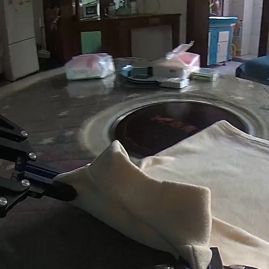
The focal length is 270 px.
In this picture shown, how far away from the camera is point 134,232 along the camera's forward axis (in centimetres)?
24.1

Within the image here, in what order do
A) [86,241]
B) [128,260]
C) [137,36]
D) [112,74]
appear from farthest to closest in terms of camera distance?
[137,36]
[112,74]
[86,241]
[128,260]

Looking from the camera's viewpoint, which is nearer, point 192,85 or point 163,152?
point 163,152

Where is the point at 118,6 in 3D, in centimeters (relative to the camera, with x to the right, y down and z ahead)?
(-26.1, -150.5, 296.2)

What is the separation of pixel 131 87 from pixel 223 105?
0.868 ft

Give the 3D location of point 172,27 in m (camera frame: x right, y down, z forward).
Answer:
(0.349, -1.168, 2.772)

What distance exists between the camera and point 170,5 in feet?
9.05

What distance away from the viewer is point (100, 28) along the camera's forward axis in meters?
2.93

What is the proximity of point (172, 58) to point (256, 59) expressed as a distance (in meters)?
1.05

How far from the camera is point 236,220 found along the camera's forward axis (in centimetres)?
26.1

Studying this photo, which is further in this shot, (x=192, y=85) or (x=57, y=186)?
(x=192, y=85)

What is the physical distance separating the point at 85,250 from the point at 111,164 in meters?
0.09

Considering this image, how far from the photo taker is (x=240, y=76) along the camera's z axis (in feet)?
4.97

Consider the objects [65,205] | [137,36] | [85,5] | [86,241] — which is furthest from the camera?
[85,5]

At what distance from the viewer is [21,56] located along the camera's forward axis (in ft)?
12.79

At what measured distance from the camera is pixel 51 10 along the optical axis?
4299mm

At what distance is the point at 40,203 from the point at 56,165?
0.09 metres

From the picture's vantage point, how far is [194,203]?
0.17 m

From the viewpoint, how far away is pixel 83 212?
12.08 inches

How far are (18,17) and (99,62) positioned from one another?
3.70 meters

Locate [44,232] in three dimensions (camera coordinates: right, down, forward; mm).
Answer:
(-107, 104, 286)

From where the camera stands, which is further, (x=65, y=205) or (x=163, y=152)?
(x=163, y=152)
